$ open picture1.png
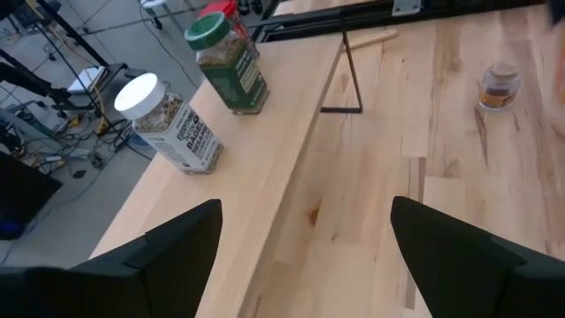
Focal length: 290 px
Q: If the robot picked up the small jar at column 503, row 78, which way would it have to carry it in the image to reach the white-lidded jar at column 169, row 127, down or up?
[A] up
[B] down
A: [B] down
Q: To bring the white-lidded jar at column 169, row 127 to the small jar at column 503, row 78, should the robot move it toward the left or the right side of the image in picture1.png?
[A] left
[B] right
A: [B] right
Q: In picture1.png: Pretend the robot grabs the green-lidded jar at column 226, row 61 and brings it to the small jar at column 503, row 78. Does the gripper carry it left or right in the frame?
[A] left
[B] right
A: [B] right
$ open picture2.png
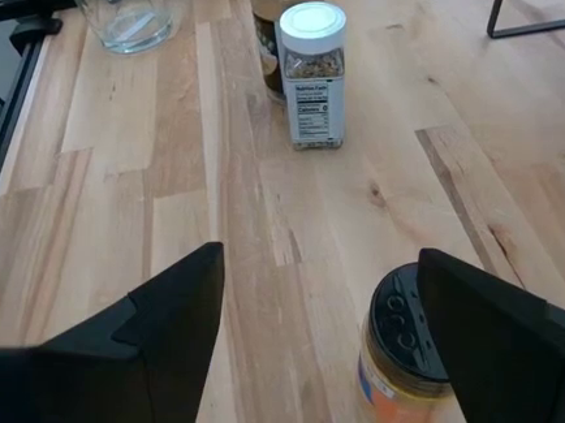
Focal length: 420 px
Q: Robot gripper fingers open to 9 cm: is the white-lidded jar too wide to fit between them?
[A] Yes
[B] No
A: [B] No
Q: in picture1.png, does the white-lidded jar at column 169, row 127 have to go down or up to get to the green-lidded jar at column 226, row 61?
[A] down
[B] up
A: [B] up
